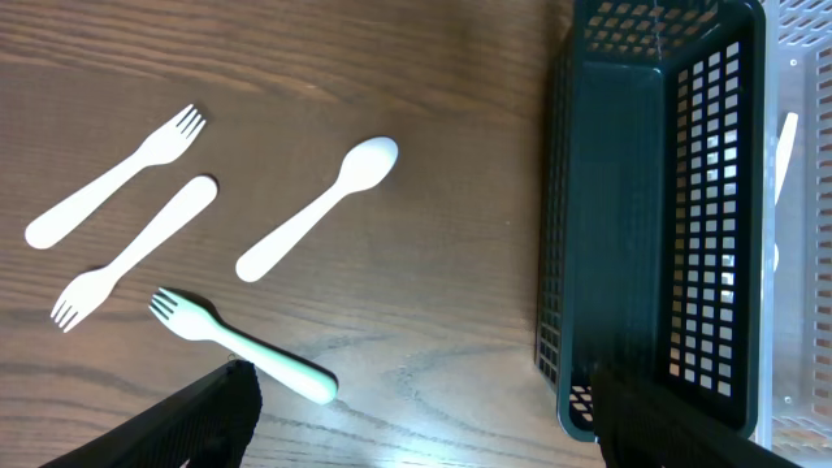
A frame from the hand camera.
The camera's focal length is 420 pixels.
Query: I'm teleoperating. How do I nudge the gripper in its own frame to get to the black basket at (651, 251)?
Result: Move the gripper 7.6in to the right, 3.7in down and 9.3in forward.
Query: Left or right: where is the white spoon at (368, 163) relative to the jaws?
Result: The white spoon at (368, 163)? left.
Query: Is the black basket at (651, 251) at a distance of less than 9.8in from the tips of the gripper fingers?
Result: No
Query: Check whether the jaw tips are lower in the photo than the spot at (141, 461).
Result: No.
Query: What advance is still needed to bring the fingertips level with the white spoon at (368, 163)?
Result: About 10.0in, forward only.
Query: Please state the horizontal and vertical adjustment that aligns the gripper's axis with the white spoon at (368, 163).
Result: The sideways and vertical offset from the gripper's axis to the white spoon at (368, 163) is 1.6in to the left and 1.0in down.
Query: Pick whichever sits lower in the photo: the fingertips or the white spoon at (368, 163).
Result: The fingertips are lower in the photo.
